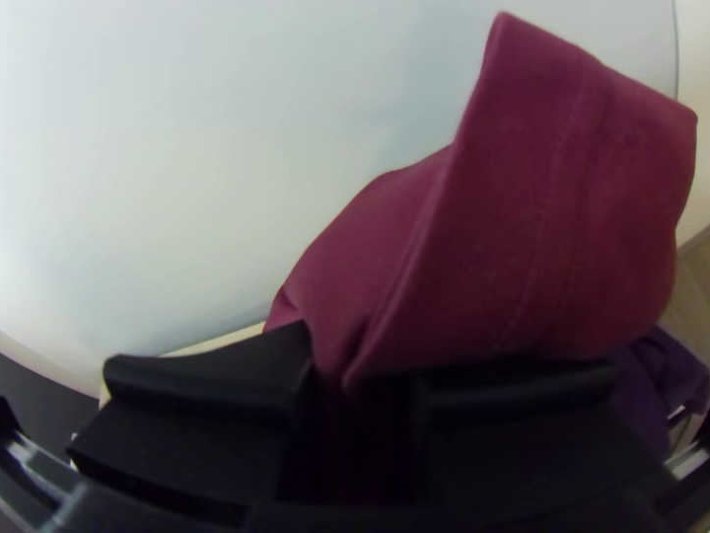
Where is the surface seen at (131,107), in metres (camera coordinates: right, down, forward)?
(-0.224, -0.149, 0.254)

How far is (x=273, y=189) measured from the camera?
0.37m

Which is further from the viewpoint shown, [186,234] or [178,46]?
[186,234]

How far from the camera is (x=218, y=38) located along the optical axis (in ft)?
0.72

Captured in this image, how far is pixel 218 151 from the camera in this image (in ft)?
1.04

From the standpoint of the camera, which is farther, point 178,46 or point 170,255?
point 170,255

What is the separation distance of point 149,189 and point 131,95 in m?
0.12

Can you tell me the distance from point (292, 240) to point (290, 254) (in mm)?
29

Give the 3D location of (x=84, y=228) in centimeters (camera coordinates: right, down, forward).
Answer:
(-39.5, -4.1, 37.6)

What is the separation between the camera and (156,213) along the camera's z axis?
375 millimetres

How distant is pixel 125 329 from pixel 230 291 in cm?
34.2

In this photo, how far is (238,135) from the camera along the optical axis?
0.31 m

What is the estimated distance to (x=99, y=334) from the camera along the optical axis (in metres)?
0.65

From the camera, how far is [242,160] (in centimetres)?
33.2

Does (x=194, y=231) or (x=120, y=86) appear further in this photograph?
(x=194, y=231)

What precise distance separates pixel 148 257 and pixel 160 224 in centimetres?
8.3

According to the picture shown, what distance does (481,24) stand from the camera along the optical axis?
0.23m
